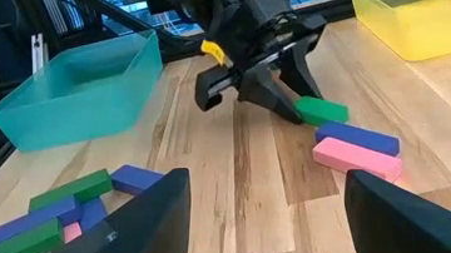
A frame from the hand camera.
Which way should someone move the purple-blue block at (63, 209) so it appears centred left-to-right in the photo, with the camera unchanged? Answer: right
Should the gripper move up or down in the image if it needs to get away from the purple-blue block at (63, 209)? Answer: up
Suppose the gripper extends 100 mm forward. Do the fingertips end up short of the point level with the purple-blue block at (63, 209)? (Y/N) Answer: Y
